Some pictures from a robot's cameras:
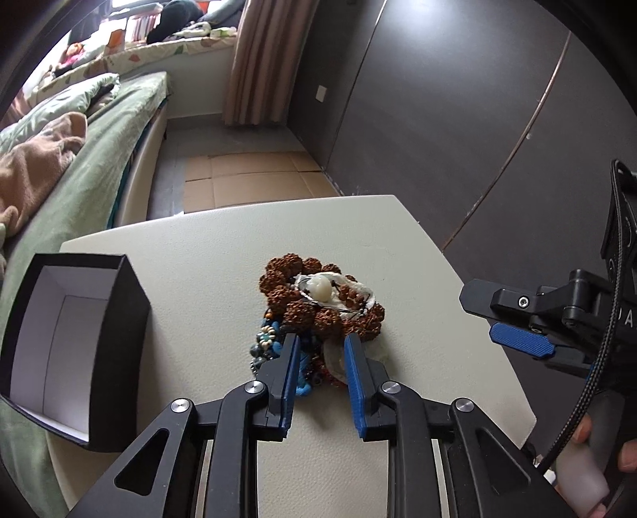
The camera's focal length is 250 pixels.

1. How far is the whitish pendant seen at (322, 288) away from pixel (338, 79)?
1160 mm
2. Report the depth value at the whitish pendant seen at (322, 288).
156 mm
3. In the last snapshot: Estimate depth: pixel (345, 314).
155 mm
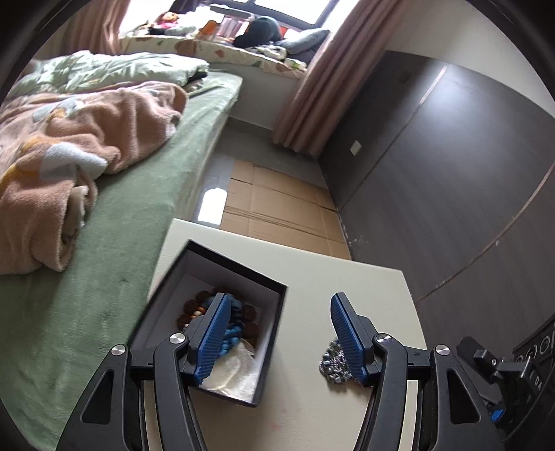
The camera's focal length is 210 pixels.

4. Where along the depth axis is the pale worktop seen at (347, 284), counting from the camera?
310 mm
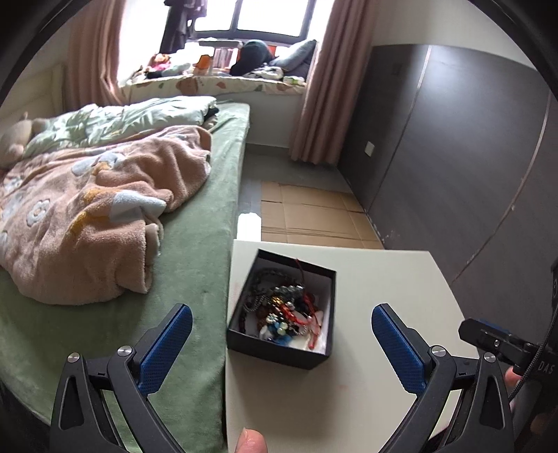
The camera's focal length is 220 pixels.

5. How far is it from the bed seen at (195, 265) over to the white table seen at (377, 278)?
293 mm
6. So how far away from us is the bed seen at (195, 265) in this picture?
294 mm
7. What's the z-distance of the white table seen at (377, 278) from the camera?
338 mm
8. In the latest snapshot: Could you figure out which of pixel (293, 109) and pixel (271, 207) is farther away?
pixel (293, 109)
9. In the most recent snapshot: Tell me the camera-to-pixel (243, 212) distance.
1106 mm
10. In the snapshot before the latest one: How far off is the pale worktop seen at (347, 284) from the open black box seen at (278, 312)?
170 mm
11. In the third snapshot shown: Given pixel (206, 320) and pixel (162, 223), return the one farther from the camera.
pixel (162, 223)
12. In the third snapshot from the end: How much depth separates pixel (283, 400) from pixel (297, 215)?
175 mm
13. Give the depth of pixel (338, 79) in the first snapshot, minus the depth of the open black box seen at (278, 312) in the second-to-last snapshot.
681 mm
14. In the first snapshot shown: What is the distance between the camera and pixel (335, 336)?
151 mm
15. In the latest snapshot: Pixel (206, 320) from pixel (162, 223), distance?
197 mm
